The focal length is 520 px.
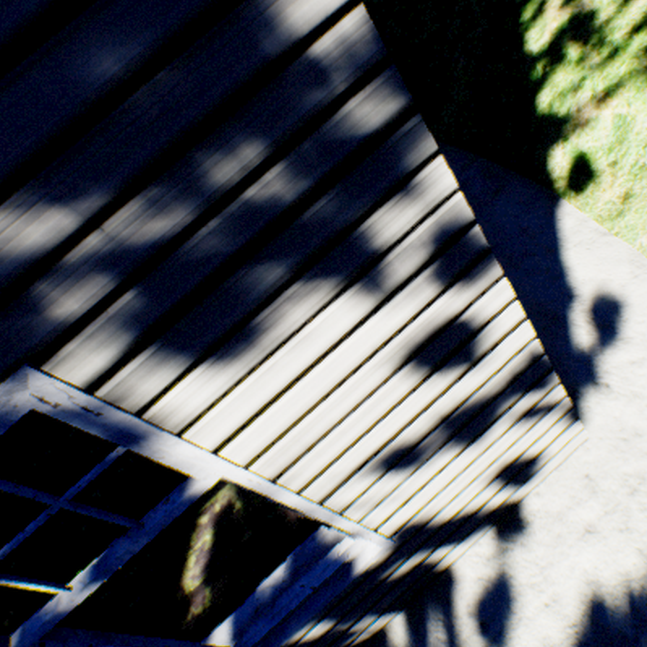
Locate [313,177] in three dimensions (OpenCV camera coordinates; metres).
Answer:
(-0.02, -0.39, 1.34)

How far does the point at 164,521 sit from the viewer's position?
1.90m

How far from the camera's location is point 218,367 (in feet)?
5.25

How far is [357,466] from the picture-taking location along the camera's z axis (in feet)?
7.37

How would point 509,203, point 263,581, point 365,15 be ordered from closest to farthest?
point 365,15 < point 263,581 < point 509,203

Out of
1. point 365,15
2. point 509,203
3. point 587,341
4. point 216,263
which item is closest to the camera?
point 365,15

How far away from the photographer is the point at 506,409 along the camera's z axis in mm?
2540

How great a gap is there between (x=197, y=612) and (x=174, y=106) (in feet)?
13.2

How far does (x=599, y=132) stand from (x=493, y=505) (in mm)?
2912

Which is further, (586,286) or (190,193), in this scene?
(586,286)

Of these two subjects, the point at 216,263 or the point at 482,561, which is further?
the point at 482,561

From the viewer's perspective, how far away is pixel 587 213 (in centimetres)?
393

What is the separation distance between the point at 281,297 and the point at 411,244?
0.45m

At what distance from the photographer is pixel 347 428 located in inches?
81.3

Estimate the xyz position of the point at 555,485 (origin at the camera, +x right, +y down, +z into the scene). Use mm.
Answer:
(1420, 965, 3217)

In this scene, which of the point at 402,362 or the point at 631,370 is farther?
the point at 631,370

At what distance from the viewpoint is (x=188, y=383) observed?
159 centimetres

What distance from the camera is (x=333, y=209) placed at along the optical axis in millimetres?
1427

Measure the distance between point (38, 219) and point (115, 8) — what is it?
467mm

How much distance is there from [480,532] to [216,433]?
7.16ft

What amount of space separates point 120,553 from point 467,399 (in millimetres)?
1439

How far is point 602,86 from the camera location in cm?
375

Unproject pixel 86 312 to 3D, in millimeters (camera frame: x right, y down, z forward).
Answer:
(-569, -38, 1316)
